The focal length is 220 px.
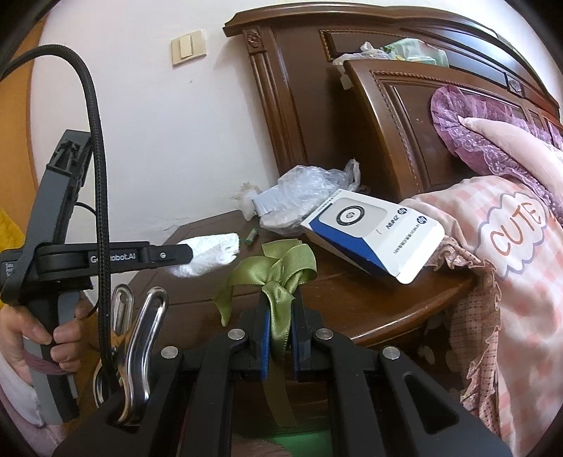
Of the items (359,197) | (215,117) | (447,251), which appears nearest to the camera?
(447,251)

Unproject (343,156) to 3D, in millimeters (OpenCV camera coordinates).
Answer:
(146, -184, 472)

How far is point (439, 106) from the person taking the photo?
0.932 feet

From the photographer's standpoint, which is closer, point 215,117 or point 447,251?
point 447,251

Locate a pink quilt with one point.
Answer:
(510, 264)

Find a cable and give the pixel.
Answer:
(100, 176)

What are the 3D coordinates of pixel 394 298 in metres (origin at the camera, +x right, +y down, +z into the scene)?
(0.100, 0.056, 0.167)

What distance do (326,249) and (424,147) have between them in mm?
269

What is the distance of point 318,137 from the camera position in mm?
450

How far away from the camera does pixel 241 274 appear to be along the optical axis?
12.4 centimetres

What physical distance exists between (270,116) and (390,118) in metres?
0.244

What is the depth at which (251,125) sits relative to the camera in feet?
1.488

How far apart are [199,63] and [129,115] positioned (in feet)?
0.742

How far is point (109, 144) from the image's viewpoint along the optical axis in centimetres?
42.8

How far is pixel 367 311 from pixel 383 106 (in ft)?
1.116

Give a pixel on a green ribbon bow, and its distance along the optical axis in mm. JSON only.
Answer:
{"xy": [282, 267], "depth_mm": 124}

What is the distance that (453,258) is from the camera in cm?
16.3

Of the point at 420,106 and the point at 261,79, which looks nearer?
the point at 420,106

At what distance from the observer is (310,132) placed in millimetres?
443

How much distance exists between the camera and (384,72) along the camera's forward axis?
29.7 centimetres
